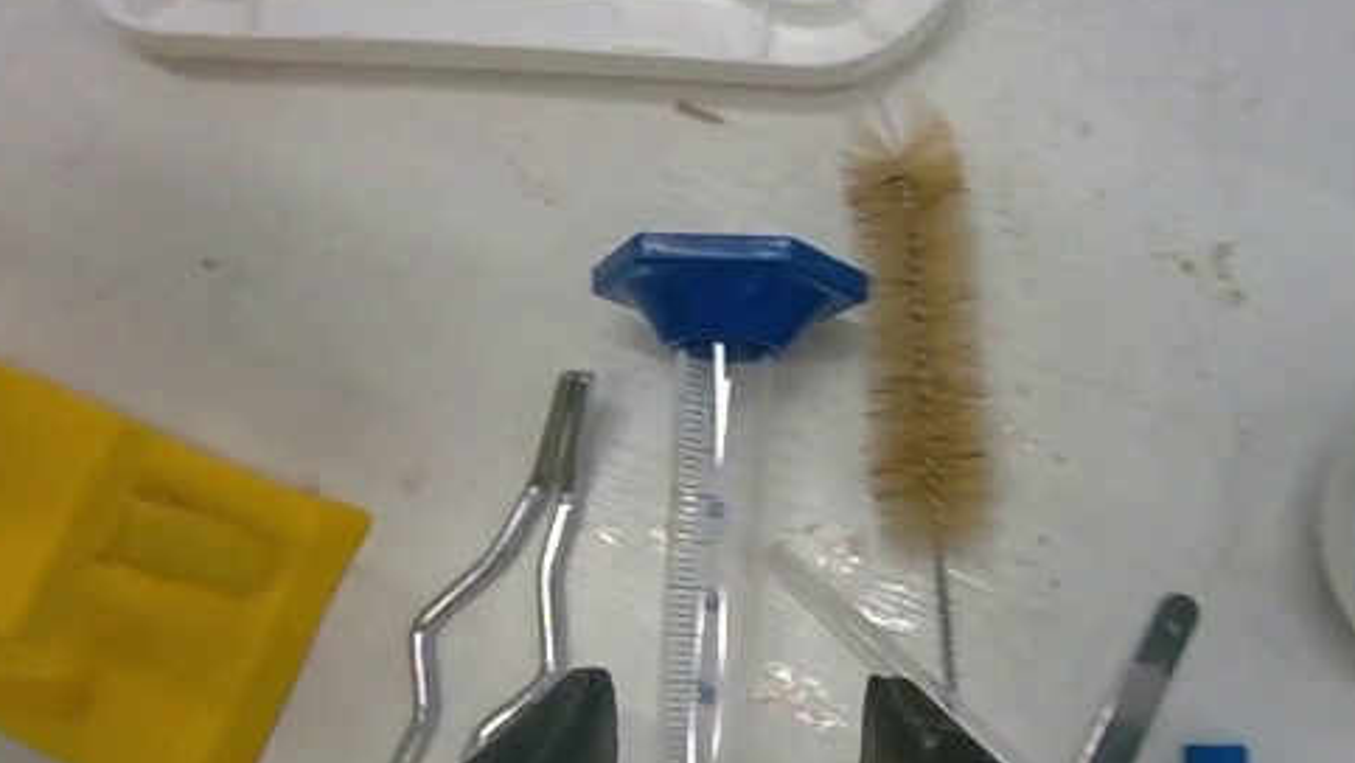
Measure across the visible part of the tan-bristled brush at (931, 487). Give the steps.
Physical size ≈ 13.0 cm
Edges: (903, 126), (947, 689)
Size in pixels = sqrt((947 - 903)^2 + (689 - 126)^2) = 565 px
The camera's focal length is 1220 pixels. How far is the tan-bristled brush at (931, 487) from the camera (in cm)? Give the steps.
Depth = focal length * physical size / size in pixels = 1220 * 13.0 / 565 = 28.1 cm
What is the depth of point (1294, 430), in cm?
26.8
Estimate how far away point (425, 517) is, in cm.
28.0
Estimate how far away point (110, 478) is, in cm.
19.4
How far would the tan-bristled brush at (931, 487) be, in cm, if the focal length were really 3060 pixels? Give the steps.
Depth = focal length * physical size / size in pixels = 3060 * 13.0 / 565 = 70.4 cm
